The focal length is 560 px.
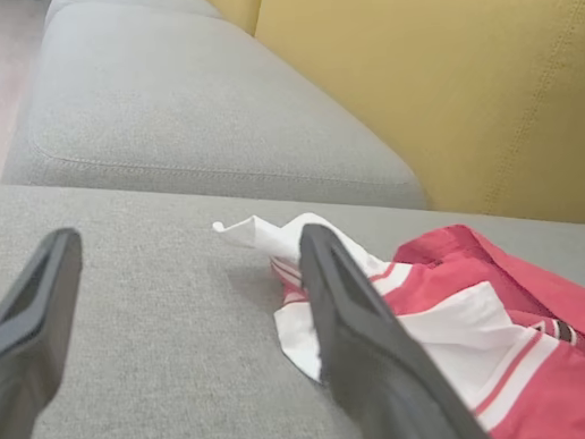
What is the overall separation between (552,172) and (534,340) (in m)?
0.498

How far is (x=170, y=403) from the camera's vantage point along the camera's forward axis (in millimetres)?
285

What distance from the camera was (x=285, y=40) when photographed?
4.790ft

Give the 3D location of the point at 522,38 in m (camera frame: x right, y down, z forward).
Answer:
(0.285, -0.230, 0.748)

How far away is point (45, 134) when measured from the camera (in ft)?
2.153

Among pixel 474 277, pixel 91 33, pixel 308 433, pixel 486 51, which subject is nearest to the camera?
pixel 308 433

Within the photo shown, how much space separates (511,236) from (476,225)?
3.4 cm

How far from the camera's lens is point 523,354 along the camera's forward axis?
35.0 centimetres

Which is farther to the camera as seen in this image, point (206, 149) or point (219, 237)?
point (206, 149)

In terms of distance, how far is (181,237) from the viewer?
43.2 cm

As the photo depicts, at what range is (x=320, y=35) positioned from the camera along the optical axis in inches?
49.97

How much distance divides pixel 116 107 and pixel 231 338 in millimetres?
493

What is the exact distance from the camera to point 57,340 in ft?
0.270

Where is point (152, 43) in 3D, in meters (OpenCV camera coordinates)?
(-0.278, -0.354, 1.072)

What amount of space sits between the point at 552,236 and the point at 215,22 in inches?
46.83

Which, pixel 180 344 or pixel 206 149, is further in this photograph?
pixel 206 149

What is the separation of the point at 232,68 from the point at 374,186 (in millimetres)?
410

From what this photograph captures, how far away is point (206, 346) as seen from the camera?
1.073 feet

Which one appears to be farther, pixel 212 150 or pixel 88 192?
pixel 212 150

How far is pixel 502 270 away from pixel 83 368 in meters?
0.283

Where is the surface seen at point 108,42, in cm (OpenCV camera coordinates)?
(-35.7, -34.7, 102.9)

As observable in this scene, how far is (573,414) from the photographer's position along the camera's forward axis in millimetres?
327

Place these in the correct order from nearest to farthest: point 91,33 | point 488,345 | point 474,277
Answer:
point 488,345
point 474,277
point 91,33
